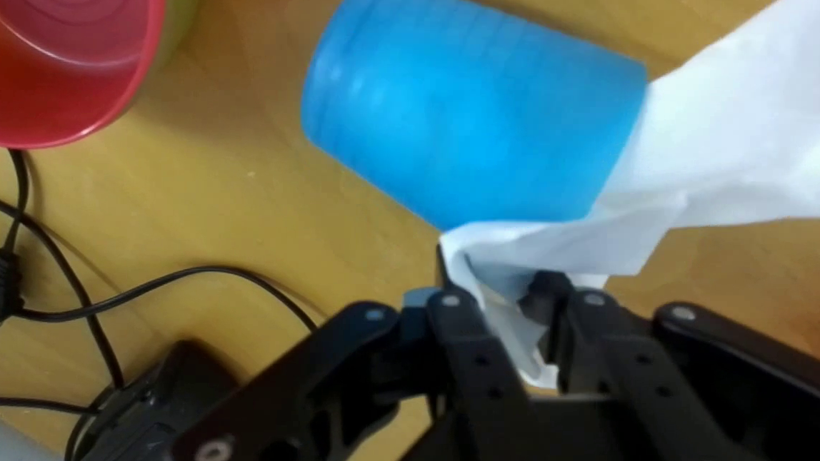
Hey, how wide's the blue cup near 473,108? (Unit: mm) Approx. 88 mm
